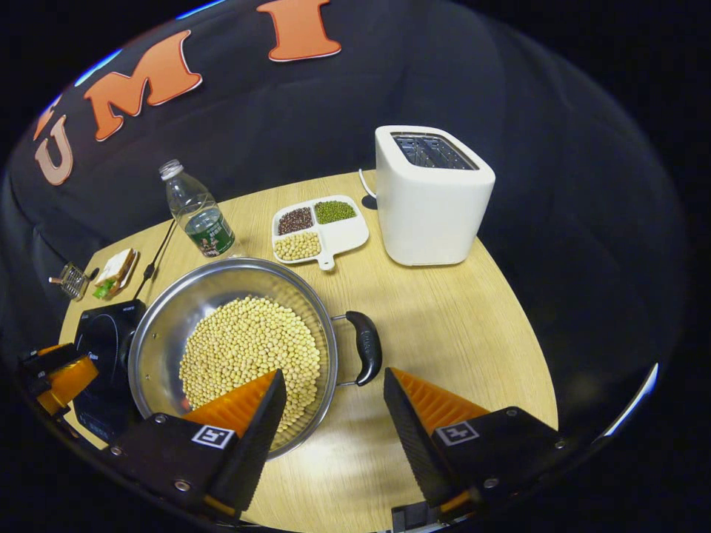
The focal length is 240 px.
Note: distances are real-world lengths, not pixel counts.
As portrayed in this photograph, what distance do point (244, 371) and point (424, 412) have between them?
0.679ft

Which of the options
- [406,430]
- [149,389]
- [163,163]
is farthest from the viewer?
[163,163]

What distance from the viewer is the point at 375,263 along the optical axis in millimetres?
337

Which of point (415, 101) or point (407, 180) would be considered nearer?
point (407, 180)

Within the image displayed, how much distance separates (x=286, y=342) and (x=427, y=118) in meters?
0.62

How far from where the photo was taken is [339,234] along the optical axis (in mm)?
366

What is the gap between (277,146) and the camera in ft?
1.56

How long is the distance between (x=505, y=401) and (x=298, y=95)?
0.68 metres

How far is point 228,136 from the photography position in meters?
0.41

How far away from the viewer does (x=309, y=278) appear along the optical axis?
0.33m

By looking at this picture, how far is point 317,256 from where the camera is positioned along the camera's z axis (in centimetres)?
33.2

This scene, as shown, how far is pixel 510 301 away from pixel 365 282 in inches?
8.19

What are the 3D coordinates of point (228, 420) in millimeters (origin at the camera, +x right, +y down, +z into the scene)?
(-56, 80, 75)

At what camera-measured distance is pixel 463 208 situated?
23.8 cm

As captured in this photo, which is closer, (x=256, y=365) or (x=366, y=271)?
(x=256, y=365)

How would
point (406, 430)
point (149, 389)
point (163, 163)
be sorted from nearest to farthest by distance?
point (406, 430), point (149, 389), point (163, 163)

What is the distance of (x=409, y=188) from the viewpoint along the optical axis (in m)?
0.23

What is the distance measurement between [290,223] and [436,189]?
26.7 centimetres

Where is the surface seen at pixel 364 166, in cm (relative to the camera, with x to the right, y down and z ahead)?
(2.8, -30.0, 57.6)

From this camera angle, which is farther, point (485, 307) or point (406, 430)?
point (485, 307)

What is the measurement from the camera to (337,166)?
0.56m

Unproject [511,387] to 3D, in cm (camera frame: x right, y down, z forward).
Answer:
(18.5, 15.3, 19.4)

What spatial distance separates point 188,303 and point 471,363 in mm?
360
